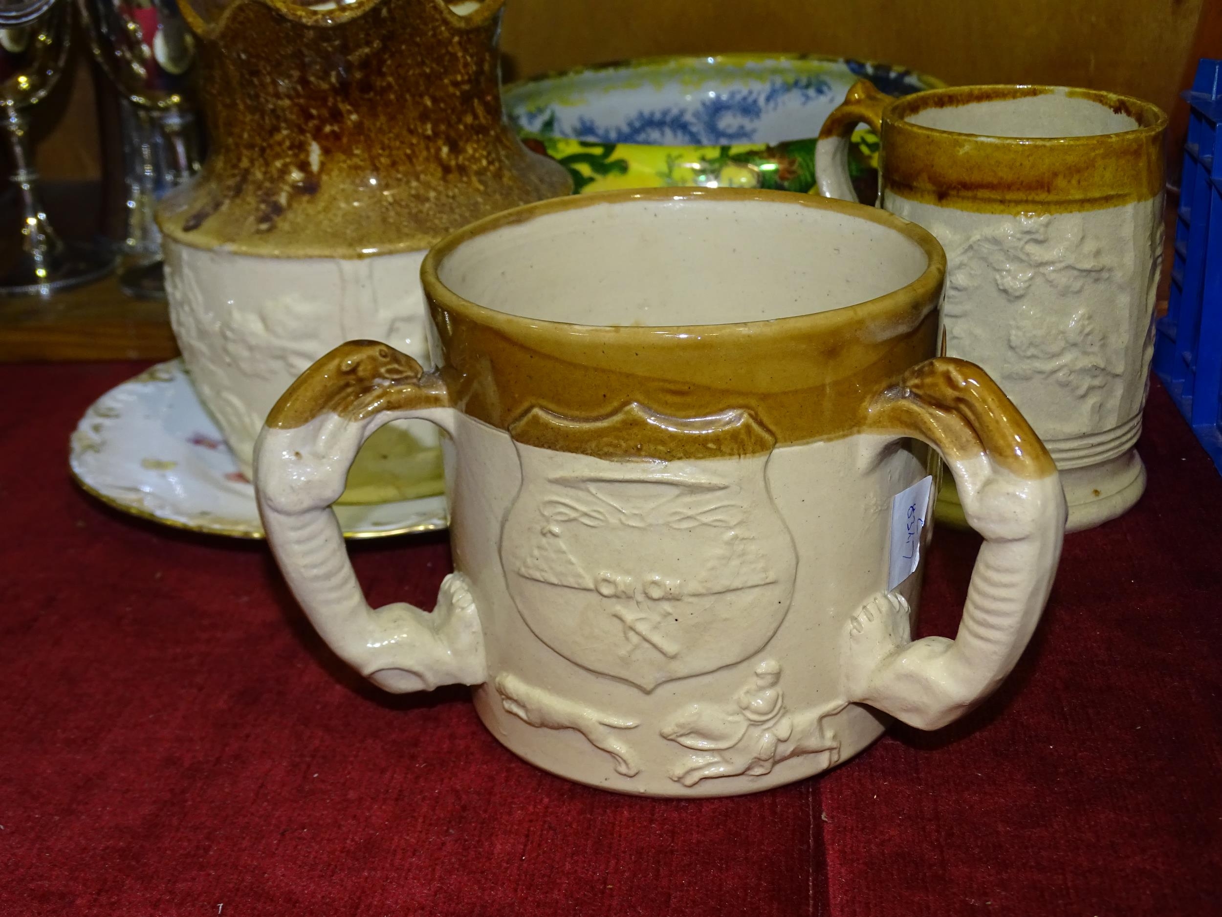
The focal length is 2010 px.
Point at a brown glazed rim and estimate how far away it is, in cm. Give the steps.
Position in the image: (644, 334)
Opposite edges: (421, 272), (945, 264)
Span in pixels = √((945 − 421)² + (272 − 264)²) = 524 px
Actual span ≈ 14.6 cm
Distance = focal length × actual span ÷ span in pixels = 2010 × 14.6 ÷ 524 = 56.0 cm
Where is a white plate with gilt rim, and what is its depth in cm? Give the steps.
Position in the image: (193, 466)
Opposite edges: (76, 429), (439, 528)
Span in pixels = √((439 − 76)² + (528 − 429)²) = 376 px
Actual span ≈ 14.7 cm
Distance = focal length × actual span ÷ span in pixels = 2010 × 14.7 ÷ 376 = 78.6 cm
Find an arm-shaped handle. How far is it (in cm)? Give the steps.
Position in the image: (1002, 563)
Opposite edges: (936, 727), (991, 379)
Span in pixels = √((991 − 936)² + (727 − 379)²) = 352 px
Actual span ≈ 9.5 cm
Distance = focal length × actual span ÷ span in pixels = 2010 × 9.5 ÷ 352 = 54.2 cm
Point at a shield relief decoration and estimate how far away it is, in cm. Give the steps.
Position in the image: (648, 547)
Opposite edges: (516, 498), (792, 598)
Span in pixels = √((792 − 516)² + (598 − 498)²) = 294 px
Actual span ≈ 8.1 cm
Distance = focal length × actual span ÷ span in pixels = 2010 × 8.1 ÷ 294 = 55.4 cm
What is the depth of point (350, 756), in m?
0.63
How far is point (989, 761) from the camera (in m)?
0.61
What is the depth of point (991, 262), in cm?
68.4
